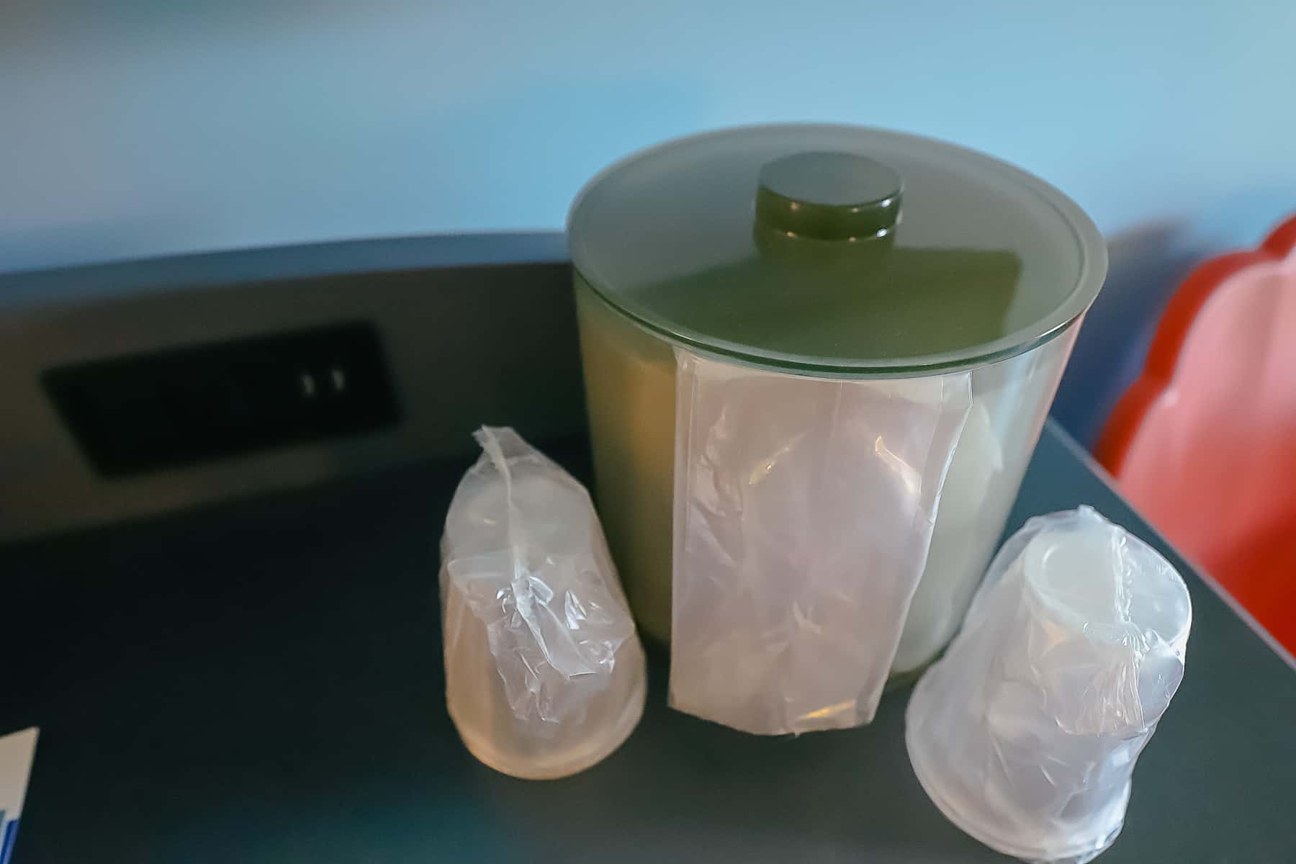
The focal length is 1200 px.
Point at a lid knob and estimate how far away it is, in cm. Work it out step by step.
Location: (829, 196)
Edges: (756, 193), (900, 199)
Size in the image = √((900 − 756)² + (199 − 193)²) = 144 px
Real size ≈ 5.0 cm
Distance from the camera = focal length × real size / size in the image = 1200 × 5.0 / 144 = 41.7 cm
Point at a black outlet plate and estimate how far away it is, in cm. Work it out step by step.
Location: (223, 397)
Edges: (63, 417), (389, 379)
Size in the image = √((389 − 63)² + (417 − 379)²) = 328 px
Real size ≈ 14.0 cm
Distance from the camera = focal length × real size / size in the image = 1200 × 14.0 / 328 = 51.2 cm
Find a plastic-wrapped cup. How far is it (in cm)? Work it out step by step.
Location: (534, 619)
Edges: (503, 430), (560, 775)
Size in the image = √((560 − 503)² + (775 − 430)²) = 350 px
Real size ≈ 12.4 cm
Distance from the camera = focal length × real size / size in the image = 1200 × 12.4 / 350 = 42.5 cm
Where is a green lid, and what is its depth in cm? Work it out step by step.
Location: (836, 249)
Edges: (568, 230), (1104, 268)
Size in the image = √((1104 − 568)² + (268 − 230)²) = 537 px
Real size ≈ 18.5 cm
Distance from the camera = focal length × real size / size in the image = 1200 × 18.5 / 537 = 41.3 cm
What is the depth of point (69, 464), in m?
0.513
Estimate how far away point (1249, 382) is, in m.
0.686
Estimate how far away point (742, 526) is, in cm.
40.8
